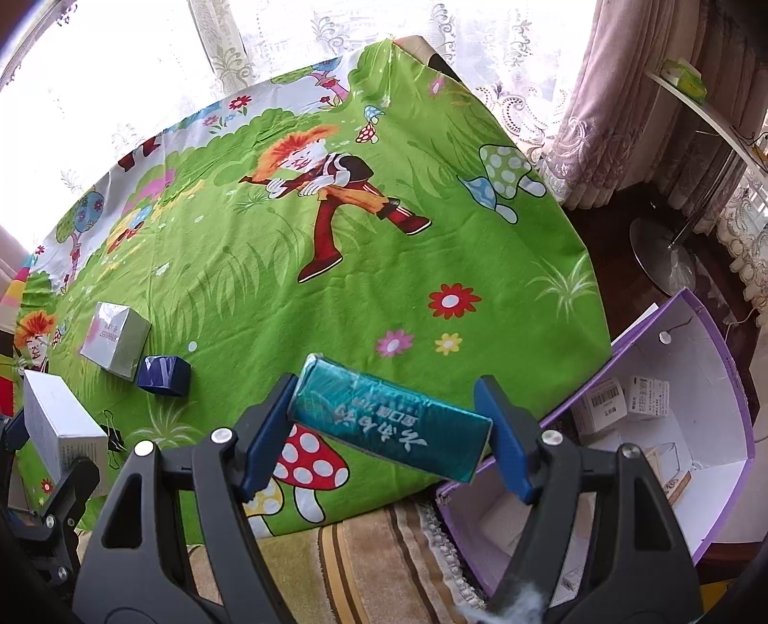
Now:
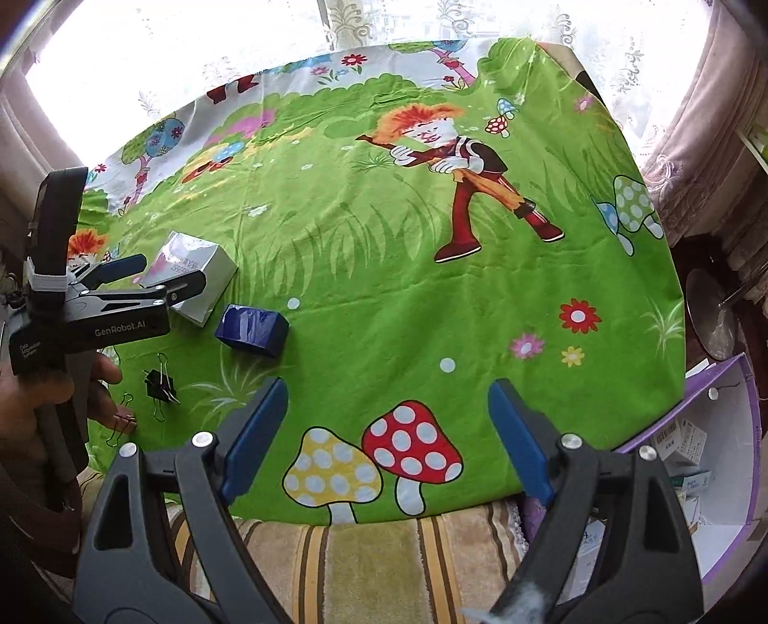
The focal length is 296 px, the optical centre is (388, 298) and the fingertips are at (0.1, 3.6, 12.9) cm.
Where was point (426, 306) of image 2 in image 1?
[293, 326]
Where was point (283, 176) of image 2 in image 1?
[181, 232]
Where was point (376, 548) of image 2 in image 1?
[281, 560]
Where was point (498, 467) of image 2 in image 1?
[384, 468]
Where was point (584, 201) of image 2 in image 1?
[448, 183]
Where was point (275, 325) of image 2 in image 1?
[176, 368]
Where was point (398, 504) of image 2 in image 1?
[300, 513]
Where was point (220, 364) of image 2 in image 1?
[148, 410]
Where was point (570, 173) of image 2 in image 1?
[434, 159]
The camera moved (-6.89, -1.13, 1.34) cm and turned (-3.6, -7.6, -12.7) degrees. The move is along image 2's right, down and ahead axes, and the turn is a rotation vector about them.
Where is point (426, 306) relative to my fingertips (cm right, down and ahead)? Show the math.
In image 1: (293, 326)
Lens distortion: small
Corrected for the turn = (293, 326) rotated by (3.6, 7.6, 12.7) degrees = (333, 290)
Disparity in x = 333 − 426 = -93 px
Pixels from centre = 333 − 388 = -55 px
Depth = (focal length × move right − pixels from centre × move ahead) ÷ disparity = (296 × (-6.89) − (-55) × 1.34) ÷ (-93) = (-2039.44 − (-73.7)) ÷ (-93) = -1965.74 ÷ (-93) = 21.1 cm
Right of the camera = (x − centre x) × depth ÷ focal length = (426 − 388) × 21.1 ÷ 296 = 2.7 cm
Down from the camera = (y − centre y) × depth ÷ focal length = (306 − 298) × 21.1 ÷ 296 = 0.6 cm
Offset = (right, down, depth) − fingertips = (2.7, 0.6, 21.1) − (0.1, 3.6, 12.9) = (2.6, -3.0, 8.2) cm
Between the fingers? no
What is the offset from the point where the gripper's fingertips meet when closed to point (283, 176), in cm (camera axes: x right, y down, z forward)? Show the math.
In image 1: (181, 232)
Lens distortion: too large to triangulate
Depth by eye ≈ 29.6 cm
Right of the camera ≈ -11.8 cm
Down from the camera ≈ -13.6 cm
Offset = (right, down, depth) − fingertips = (-11.8, -13.6, 29.6) − (0.1, 3.6, 12.9) = (-11.9, -17.2, 16.7) cm
Between the fingers? no
